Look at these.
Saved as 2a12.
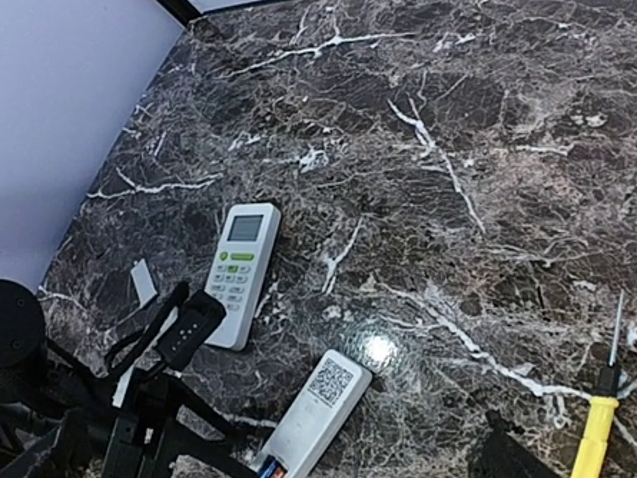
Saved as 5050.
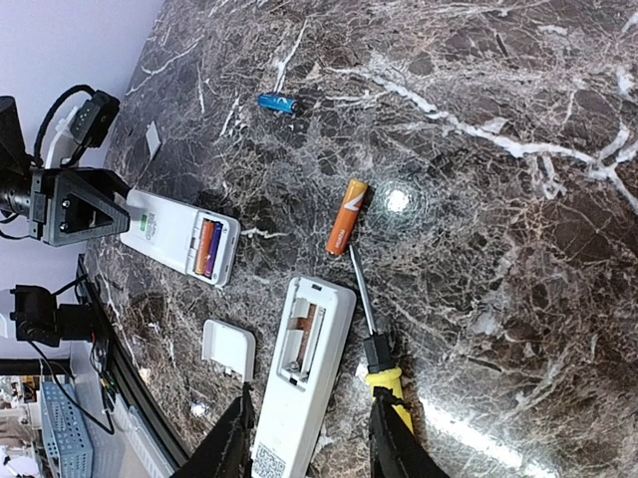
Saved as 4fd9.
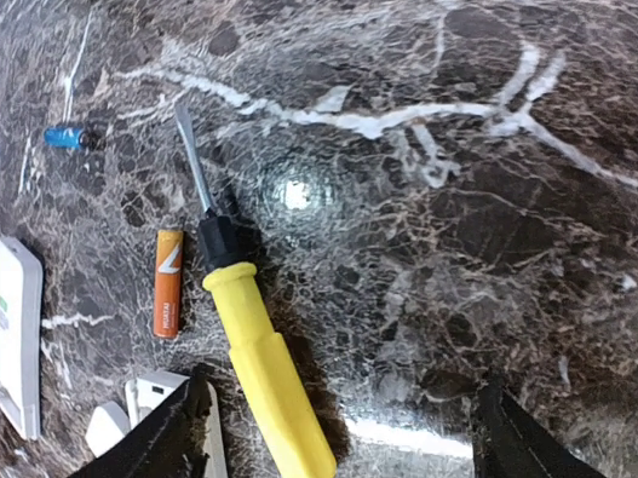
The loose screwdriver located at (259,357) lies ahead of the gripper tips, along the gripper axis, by 1.1 in.
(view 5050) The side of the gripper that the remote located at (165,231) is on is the left.
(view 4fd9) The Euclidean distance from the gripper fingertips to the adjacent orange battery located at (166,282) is 3.5 in.
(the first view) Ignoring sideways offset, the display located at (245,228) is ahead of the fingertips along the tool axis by 13.5 in.
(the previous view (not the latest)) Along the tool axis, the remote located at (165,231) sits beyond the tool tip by 7.4 in.
